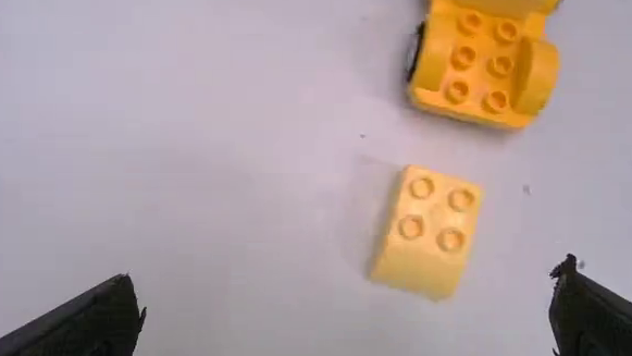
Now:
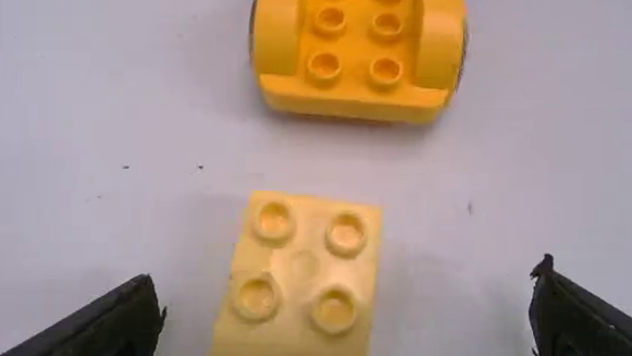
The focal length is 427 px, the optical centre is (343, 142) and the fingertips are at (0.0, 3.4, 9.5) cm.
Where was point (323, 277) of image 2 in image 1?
[447, 221]
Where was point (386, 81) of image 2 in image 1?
[496, 108]
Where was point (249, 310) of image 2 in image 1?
[407, 232]
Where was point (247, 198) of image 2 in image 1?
[404, 168]
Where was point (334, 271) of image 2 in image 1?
[453, 218]
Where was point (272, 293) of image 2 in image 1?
[420, 225]
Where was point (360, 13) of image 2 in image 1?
[484, 50]
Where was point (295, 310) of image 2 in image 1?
[431, 236]
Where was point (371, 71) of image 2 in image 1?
[487, 99]
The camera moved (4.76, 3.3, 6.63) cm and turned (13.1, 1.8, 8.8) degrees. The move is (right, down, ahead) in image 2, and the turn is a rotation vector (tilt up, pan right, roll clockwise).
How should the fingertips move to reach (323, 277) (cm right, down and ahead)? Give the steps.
Match in image 1: (447, 221)
Lens distortion: small
Corrected for the turn = (447, 221) rotated by (-13.1, -1.8, -8.8) degrees = (459, 309)
Disparity in x = 459 - 323 = 136 px
Pixels from centre = 459 - 343 = 116 px
Depth = (focal length * move right - pixels from centre * move ahead) / disparity = (427 * 4.76 - 116 * 6.63) / 136 = (2032.52 - 769.08) / 136 = 1263.44 / 136 = 9.3 cm
Right of the camera = (x - centre x) * depth / focal length = (323 - 343) * 9.3 / 427 = -0.4 cm
Down from the camera = (y - centre y) * depth / focal length = (277 - 142) * 9.3 / 427 = 2.9 cm
From the fingertips = (right, down, depth) - fingertips = (-0.4, 2.9, 9.3) - (0.0, 3.4, 9.5) = (-0.4, -0.5, -0.2) cm
Would the fingertips close on that exact spot? yes
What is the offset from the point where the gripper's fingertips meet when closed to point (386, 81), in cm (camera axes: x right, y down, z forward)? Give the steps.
Match in image 1: (496, 108)
Lens distortion: small
Corrected for the turn = (496, 108) rotated by (-13.1, -1.8, -8.8) degrees = (482, 184)
Disparity in y = 184 - 81 = 103 px
Pixels from centre = 184 - 142 = 42 px
Depth = (focal length * move down - pixels from centre * move ahead) / disparity = (427 * 3.3 - 42 * 6.63) / 103 = (1409.1 - 278.46) / 103 = 1130.64 / 103 = 11.0 cm
Right of the camera = (x - centre x) * depth / focal length = (386 - 343) * 11.0 / 427 = 1.1 cm
Down from the camera = (y - centre y) * depth / focal length = (81 - 142) * 11.0 / 427 = -1.6 cm
From the fingertips = (right, down, depth) - fingertips = (1.1, -1.6, 11.0) - (0.0, 3.4, 9.5) = (1.1, -5.0, 1.5) cm
Would the fingertips close on that exact spot? no
